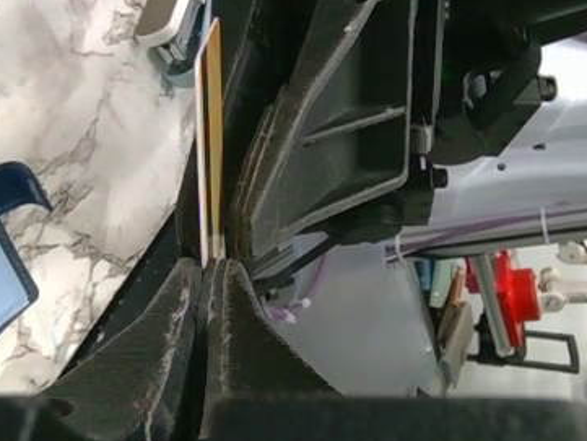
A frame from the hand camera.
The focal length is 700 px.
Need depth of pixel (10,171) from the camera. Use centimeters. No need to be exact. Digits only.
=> 29
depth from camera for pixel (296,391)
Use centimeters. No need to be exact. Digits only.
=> 8
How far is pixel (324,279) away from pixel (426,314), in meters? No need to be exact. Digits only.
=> 0.37
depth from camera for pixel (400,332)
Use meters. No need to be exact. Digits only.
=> 0.87
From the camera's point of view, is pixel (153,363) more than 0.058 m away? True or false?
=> true
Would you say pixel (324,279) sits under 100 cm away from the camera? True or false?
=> true
